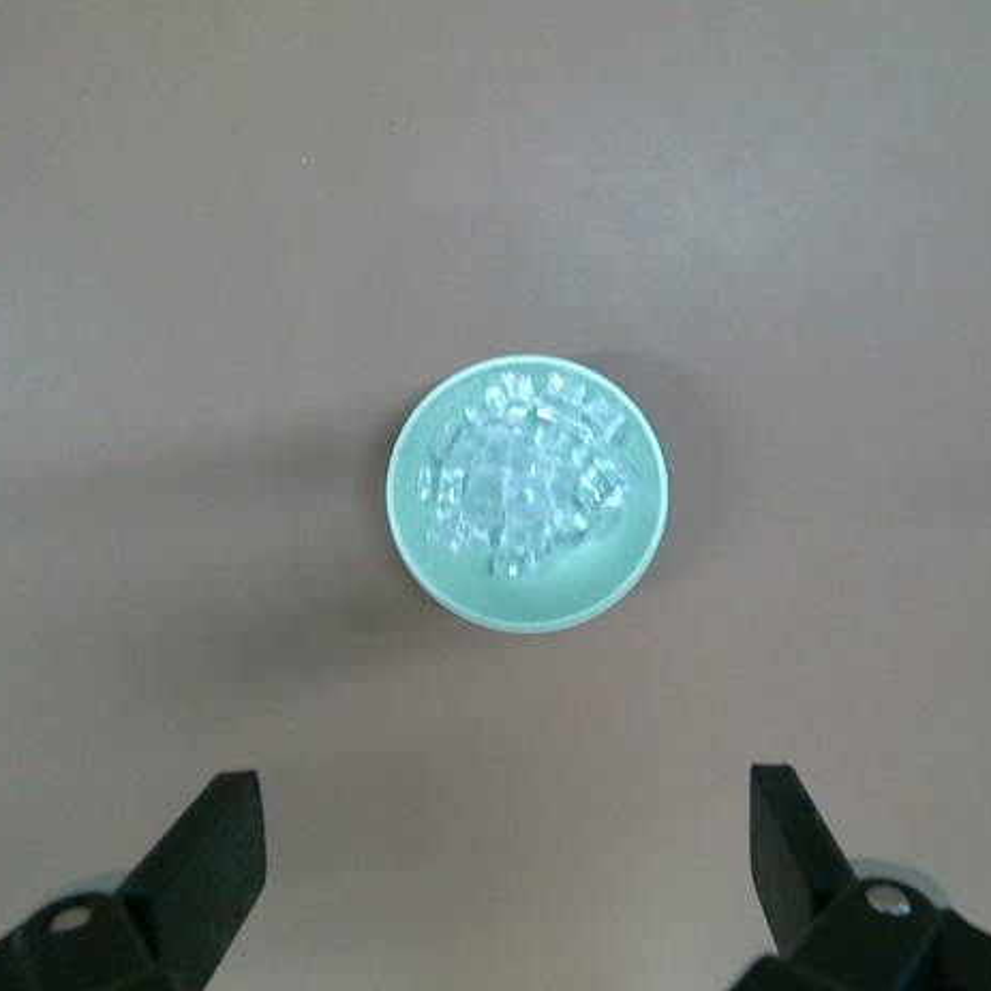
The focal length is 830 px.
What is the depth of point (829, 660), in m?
0.470
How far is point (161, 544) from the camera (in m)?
0.447
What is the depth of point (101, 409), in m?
0.433
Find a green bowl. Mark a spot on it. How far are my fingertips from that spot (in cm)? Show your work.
Where the fingertips would meet: pixel (506, 782), depth ≈ 16.4 cm
Green bowl: pixel (583, 583), depth ≈ 42.4 cm
Ahead = object depth − fingertip depth = 42.4 − 16.4 = 26.0 cm
Right of the fingertips ≈ 2.2 cm
Down from the fingertips ≈ -0.7 cm
Distance = √(ahead² + right² + down²) = √(26.0² + 2.2² + (-0.7)²) = 26.1 cm
